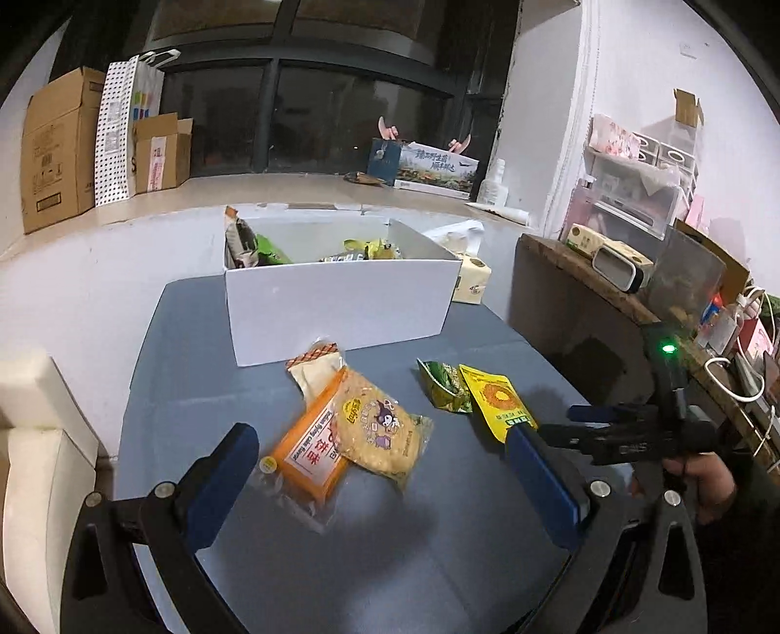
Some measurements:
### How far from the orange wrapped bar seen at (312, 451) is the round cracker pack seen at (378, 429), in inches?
~2.3 inches.

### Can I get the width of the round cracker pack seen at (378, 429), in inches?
~3.5 inches.

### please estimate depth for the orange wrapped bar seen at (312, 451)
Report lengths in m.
~0.224 metres.

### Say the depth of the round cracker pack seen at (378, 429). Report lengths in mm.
~242 millimetres.

